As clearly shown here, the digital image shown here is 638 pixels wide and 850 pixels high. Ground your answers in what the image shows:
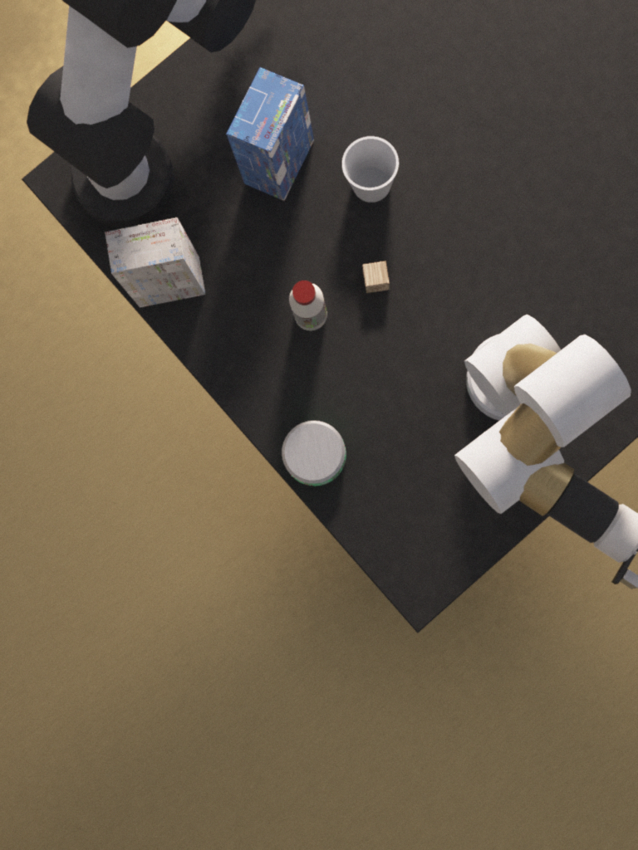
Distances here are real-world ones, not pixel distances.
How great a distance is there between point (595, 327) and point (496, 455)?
326mm

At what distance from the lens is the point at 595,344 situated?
1310 millimetres

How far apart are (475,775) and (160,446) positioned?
940 mm

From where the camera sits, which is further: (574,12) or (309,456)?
(574,12)

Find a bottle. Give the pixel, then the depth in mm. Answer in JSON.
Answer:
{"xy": [307, 305], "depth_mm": 1525}

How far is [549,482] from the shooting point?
137.6 cm

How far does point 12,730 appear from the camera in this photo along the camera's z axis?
2.421 metres

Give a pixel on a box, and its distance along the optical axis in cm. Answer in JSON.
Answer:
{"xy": [272, 134], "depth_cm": 148.8}

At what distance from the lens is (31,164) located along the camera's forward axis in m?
2.627

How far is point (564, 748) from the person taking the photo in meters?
2.338

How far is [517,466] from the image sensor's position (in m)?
1.370

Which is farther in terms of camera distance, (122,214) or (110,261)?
(122,214)

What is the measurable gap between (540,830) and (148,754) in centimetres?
80.4

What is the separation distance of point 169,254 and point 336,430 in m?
0.320

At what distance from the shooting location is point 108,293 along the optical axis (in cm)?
256.4

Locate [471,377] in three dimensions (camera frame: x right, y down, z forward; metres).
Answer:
(0.201, -0.063, 1.536)

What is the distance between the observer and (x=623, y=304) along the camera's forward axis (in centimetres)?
159.7

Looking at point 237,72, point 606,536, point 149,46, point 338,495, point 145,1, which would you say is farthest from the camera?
point 149,46

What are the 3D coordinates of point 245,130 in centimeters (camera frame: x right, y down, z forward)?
(-9.4, -37.7, 149.2)
